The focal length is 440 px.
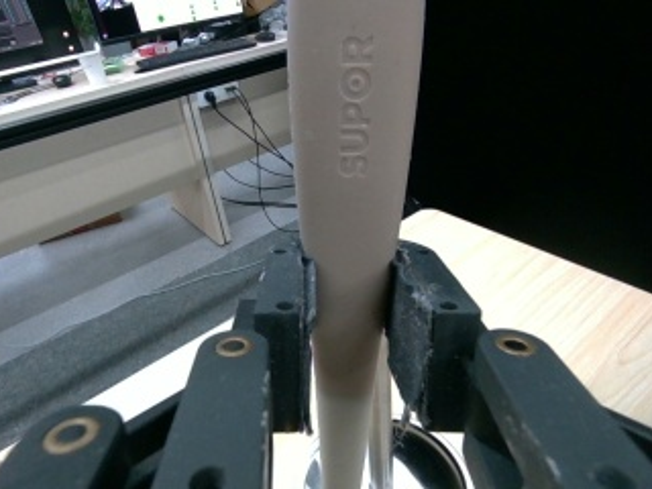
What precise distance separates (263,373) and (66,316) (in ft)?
6.418

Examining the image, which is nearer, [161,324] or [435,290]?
[435,290]

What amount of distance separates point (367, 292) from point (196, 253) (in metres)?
2.009

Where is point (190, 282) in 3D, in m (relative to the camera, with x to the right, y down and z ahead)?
(-0.568, 0.158, 1.834)

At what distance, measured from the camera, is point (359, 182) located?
8.7 centimetres

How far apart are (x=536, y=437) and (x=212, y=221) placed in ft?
6.670

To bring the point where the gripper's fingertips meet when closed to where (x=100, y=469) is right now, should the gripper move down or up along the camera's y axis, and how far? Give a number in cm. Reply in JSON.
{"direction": "down", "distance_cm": 1.9}

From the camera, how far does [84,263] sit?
2017 mm

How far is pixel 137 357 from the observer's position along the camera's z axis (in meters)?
1.511

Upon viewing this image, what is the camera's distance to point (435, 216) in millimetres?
709

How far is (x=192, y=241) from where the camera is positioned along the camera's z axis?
2105mm

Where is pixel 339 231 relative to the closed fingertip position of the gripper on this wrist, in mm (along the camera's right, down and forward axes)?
(-3, -10, -22)

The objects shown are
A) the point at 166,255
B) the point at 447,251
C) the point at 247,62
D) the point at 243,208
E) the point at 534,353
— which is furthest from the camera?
the point at 243,208

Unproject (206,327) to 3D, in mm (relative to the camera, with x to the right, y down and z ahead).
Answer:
(-440, 304, 1615)

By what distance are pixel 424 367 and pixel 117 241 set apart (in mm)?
2343

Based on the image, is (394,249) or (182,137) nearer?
(394,249)

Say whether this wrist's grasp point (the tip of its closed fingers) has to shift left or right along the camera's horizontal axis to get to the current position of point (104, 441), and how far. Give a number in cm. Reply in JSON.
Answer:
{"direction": "left", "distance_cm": 3.4}

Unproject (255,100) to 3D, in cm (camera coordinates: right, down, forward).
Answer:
(-29.4, -59.9, 183.6)

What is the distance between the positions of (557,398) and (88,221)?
1794mm

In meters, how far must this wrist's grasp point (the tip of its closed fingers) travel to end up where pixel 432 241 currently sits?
0.559

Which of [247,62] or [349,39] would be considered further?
[247,62]

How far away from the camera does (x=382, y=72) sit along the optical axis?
0.078 m

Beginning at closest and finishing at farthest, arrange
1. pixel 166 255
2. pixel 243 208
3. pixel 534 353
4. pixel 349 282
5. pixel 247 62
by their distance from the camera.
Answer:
pixel 534 353
pixel 349 282
pixel 247 62
pixel 166 255
pixel 243 208

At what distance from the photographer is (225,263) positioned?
6.311ft

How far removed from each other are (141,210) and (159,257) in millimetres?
537

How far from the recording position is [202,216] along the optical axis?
6.799 feet

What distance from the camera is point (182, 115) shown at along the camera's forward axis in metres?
1.677
